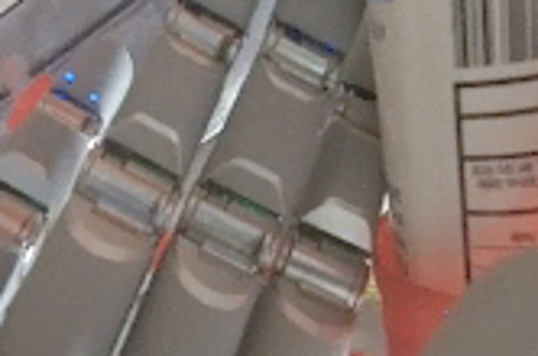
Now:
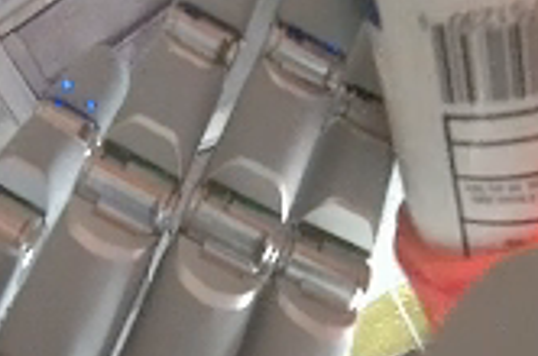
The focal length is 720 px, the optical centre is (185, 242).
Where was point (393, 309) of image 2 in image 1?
out of view
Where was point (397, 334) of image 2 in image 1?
out of view
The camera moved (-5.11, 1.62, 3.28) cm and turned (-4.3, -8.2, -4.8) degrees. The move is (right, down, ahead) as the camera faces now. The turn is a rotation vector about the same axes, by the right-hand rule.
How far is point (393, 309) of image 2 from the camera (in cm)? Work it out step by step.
Same point in image 1: out of view, so can't triangulate
Estimated depth ≈ 70.0 cm
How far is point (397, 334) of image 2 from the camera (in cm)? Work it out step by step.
Same point in image 1: out of view, so can't triangulate
Estimated depth ≈ 70.9 cm
